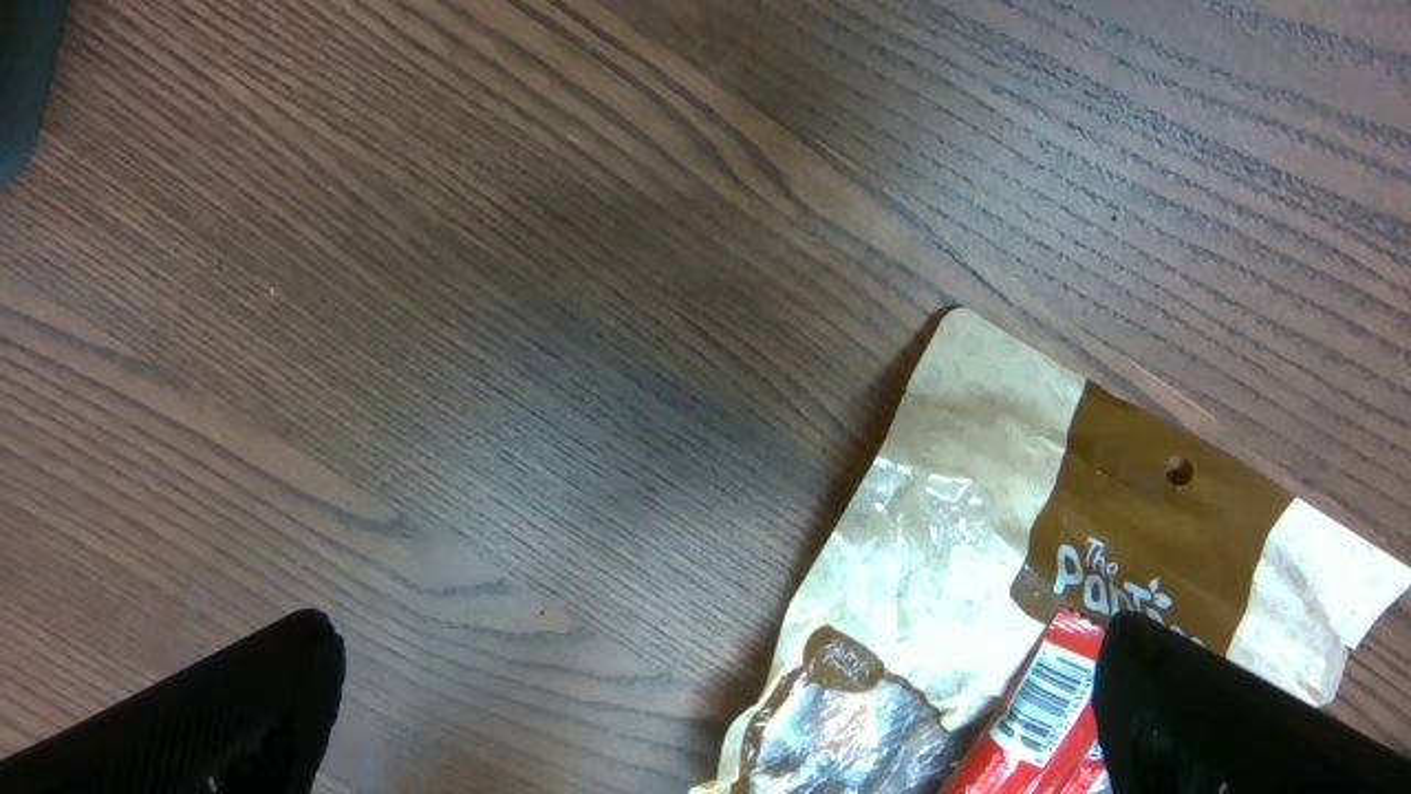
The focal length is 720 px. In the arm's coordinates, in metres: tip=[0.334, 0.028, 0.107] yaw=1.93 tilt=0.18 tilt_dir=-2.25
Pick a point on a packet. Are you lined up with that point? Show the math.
Packet: pixel (1041, 503)
Spot straight below the gripper: (744, 400)
Gap right in the picture ≈ 0.079 m
Gap up in the picture ≈ -0.019 m
Picture right, in the arm's axes = (cos(yaw), sin(yaw)) = (cos(1.93), sin(1.93)) = (-0.352, 0.936)
Picture up, in the arm's axes = (-sin(yaw), cos(yaw)) = (-0.936, -0.352)
Move = gap right × picture right + gap up × picture up = 0.079 × (-0.352, 0.936) + (-0.019) × (-0.936, -0.352) = (-0.010, 0.081) m
New position = tip + move = (0.334, 0.028) + (-0.010, 0.081) = (0.324, 0.109) m
Distance to move = √((-0.010)² + 0.081²) = 0.082 m
Lined up (within 0.02 m)? 0.082 ≥ 0.02, so no
